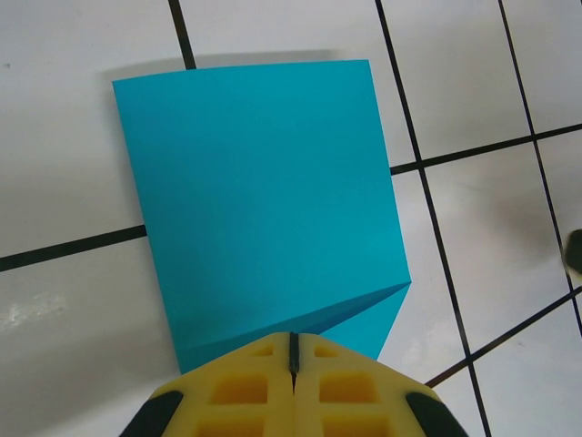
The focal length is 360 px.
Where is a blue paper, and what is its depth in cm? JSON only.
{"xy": [259, 163], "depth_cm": 12.9}
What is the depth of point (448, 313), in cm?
17.5
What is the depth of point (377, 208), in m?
0.145
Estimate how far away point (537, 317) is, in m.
0.205
